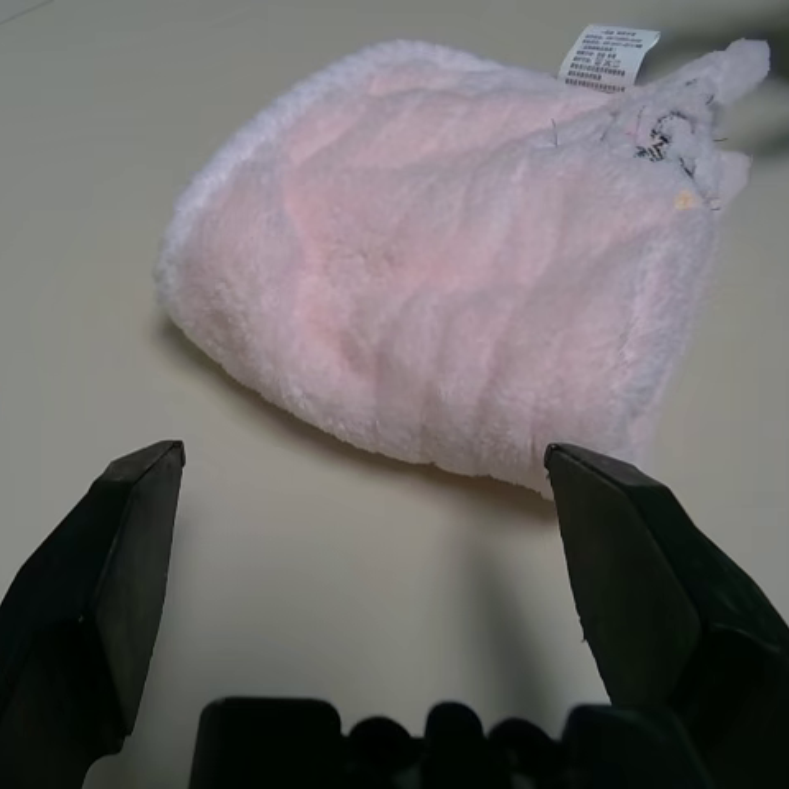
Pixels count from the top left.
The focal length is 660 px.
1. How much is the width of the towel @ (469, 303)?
133 mm
